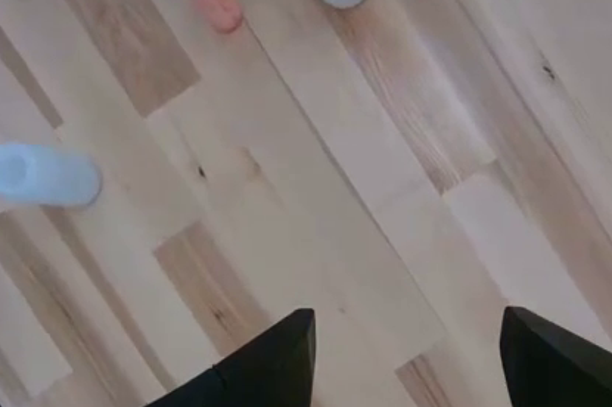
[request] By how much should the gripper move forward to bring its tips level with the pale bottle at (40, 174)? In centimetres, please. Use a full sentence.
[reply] Depth-wise, along the approach, the pale bottle at (40, 174) lies in front of the fingers by 15.3 centimetres.
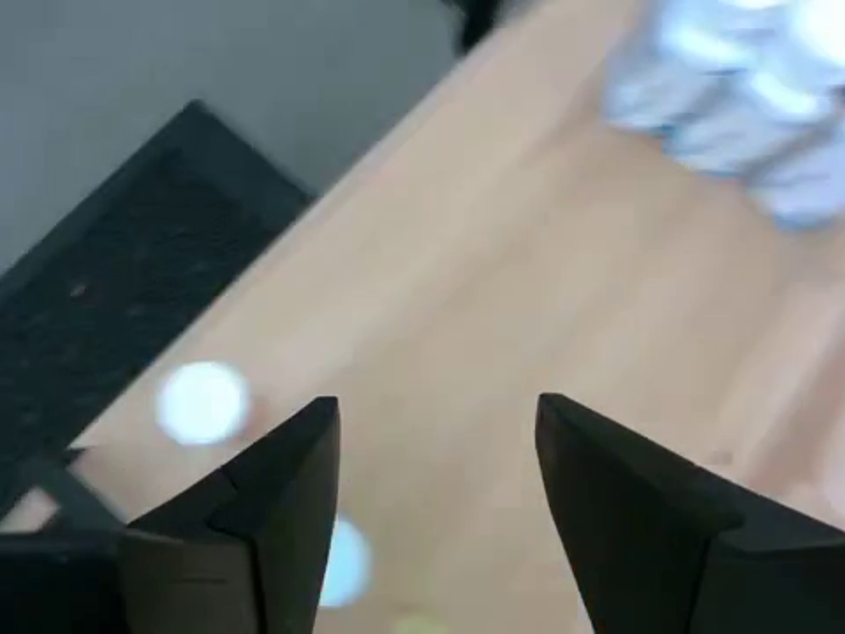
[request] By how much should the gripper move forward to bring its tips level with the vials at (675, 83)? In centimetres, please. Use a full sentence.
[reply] Depth-wise, along the approach, the vials at (675, 83) lies in front of the fingers by 18.0 centimetres.
